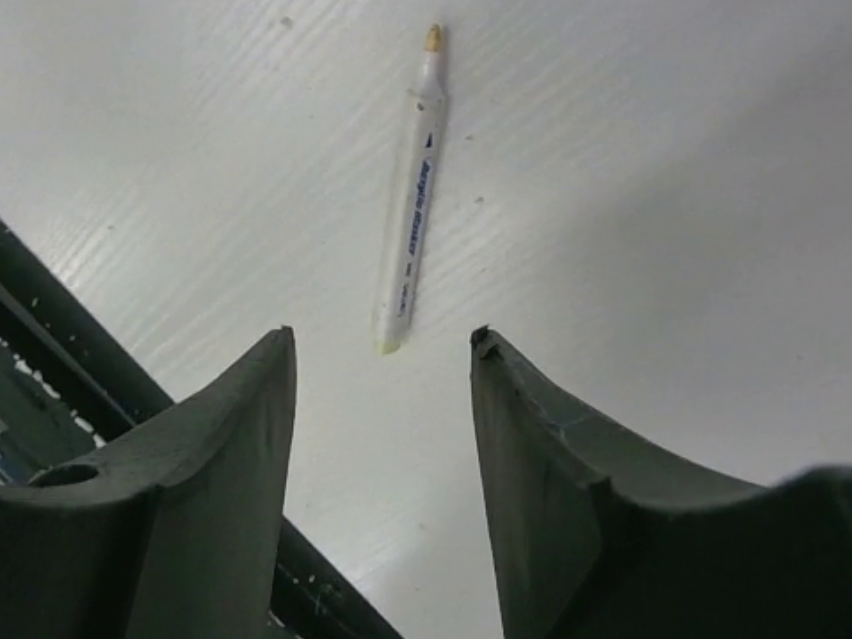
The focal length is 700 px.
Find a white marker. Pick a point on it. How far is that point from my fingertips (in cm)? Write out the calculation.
Where the fingertips would meet: pixel (382, 339), depth ≈ 14.9 cm
White marker: pixel (413, 182), depth ≈ 22.1 cm
Forward = object depth − fingertip depth = 22.1 − 14.9 = 7.2 cm
Right of the fingertips ≈ 0.9 cm
Down from the fingertips ≈ -4.2 cm
Total distance = √(forward² + right² + down²) = √(7.2² + 0.9² + (-4.2)²) = 8.4 cm
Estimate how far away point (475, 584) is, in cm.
28.9
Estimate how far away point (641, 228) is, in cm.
21.7
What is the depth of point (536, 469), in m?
0.09
